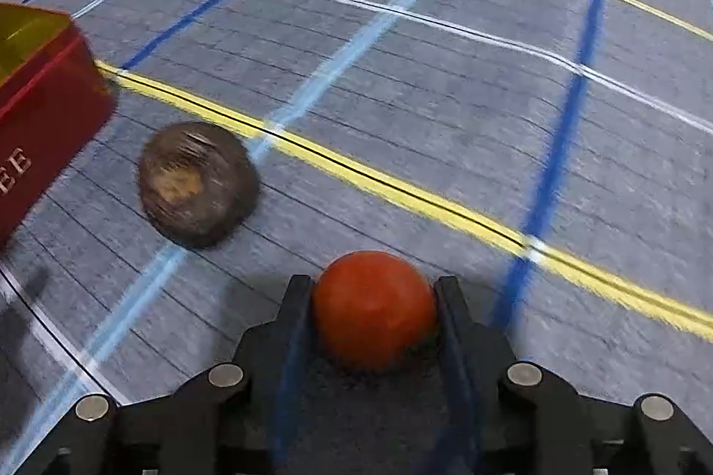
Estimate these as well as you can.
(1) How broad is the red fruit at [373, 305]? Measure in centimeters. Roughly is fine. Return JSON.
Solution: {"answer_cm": 3}
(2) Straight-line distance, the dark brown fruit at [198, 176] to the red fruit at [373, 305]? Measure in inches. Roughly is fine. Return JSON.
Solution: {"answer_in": 3}
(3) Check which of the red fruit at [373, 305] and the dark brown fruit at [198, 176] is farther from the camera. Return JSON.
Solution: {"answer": "dark brown fruit"}
